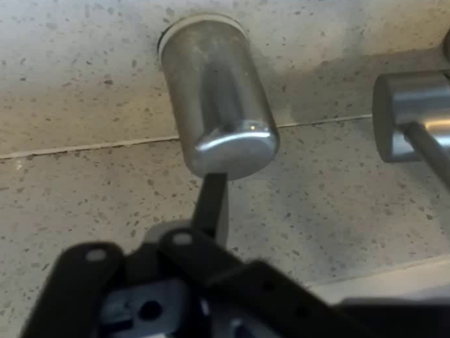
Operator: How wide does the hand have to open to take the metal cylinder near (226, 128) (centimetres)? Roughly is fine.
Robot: It's about 4 centimetres across.
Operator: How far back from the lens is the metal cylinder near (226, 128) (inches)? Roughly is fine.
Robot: About 8 inches.
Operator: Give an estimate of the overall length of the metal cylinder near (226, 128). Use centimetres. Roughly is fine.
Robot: I make the metal cylinder near (226, 128) about 8 centimetres.
